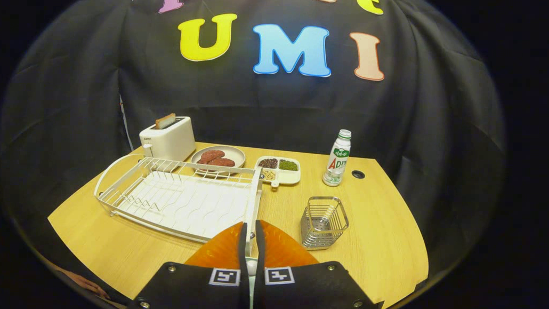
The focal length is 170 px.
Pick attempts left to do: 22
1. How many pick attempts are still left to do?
There are 22 pick attempts left to do.
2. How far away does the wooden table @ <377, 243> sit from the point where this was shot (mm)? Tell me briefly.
About 308 mm.
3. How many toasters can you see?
There is one toaster.
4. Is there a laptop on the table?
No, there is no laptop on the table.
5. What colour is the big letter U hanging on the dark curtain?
The letter U is yellow.
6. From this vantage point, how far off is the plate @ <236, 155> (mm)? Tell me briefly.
658 mm.
